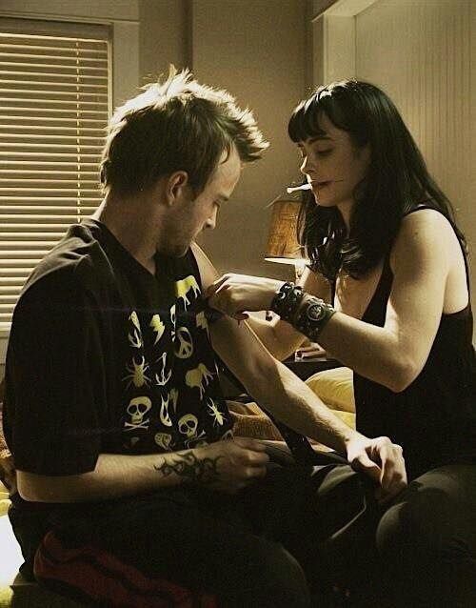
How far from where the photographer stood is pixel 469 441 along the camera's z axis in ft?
5.04

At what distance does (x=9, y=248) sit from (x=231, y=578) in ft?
10.5

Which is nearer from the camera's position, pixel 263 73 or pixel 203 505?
pixel 203 505

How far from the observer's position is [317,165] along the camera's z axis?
1.72 metres

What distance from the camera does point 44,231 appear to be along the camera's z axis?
163 inches

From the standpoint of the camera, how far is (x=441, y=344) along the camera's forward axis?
1576 mm

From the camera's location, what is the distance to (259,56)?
4223 mm

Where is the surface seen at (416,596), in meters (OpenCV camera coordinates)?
(0.29, 0.47, 1.37)

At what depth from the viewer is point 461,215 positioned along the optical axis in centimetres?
321

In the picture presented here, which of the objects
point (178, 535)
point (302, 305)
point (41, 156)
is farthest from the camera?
point (41, 156)

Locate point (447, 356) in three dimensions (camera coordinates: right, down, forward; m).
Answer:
(0.39, 0.10, 1.57)

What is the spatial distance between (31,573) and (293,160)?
329 centimetres

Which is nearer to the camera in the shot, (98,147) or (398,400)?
(398,400)

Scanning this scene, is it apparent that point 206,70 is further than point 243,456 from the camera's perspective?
Yes

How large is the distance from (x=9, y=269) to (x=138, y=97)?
9.32ft

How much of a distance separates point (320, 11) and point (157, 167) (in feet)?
9.82

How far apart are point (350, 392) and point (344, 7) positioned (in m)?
2.05

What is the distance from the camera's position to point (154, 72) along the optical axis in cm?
414

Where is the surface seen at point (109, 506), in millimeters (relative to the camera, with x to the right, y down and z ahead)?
(-182, 288, 1204)

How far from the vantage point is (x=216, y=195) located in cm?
140

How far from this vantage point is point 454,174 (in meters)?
3.22

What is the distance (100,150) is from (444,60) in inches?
69.7

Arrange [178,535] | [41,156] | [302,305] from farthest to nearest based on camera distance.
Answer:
[41,156]
[302,305]
[178,535]
